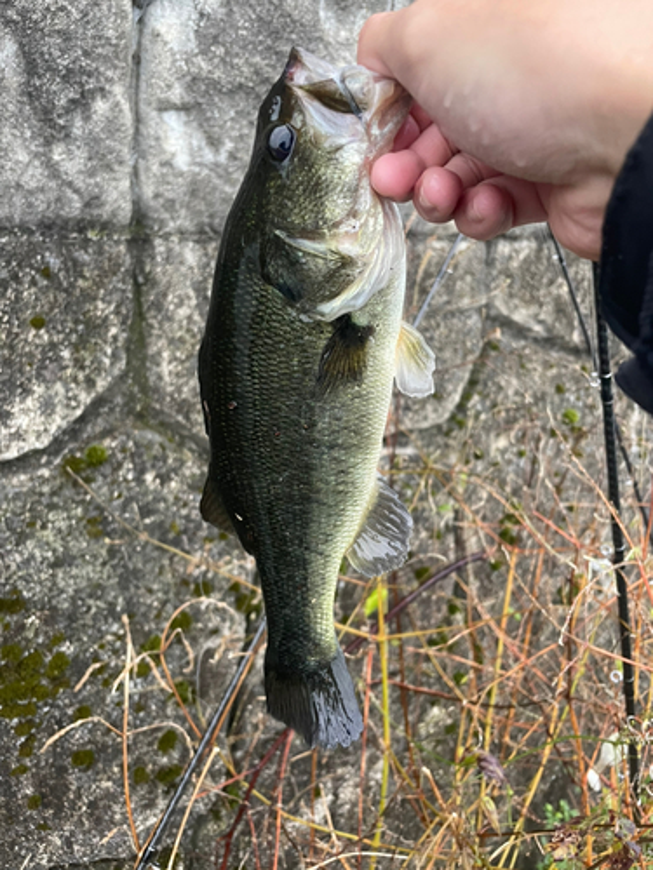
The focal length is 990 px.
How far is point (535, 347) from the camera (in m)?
0.929
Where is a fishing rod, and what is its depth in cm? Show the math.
Position in the image: (619, 524)
Endpoints: (592, 263), (634, 796)
Span in pixels = sqrt((634 - 592)^2 + (796 - 263)^2) = 535 px
Physical span ≈ 38.0 cm
Depth = focal length * physical span / span in pixels = 990 * 38.0 / 535 = 70.3 cm
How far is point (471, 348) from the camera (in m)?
0.893
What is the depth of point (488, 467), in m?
0.911
